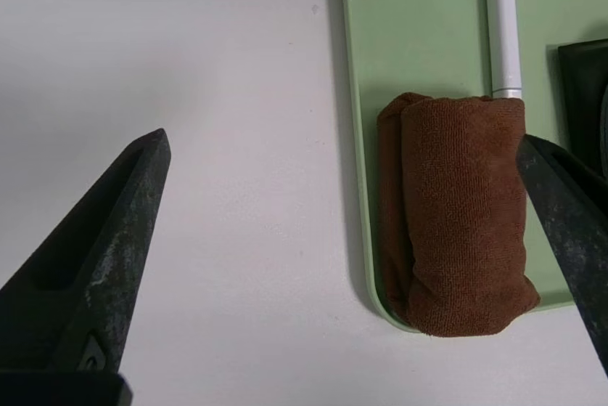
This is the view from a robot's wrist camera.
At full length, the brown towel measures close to 4.9 in.
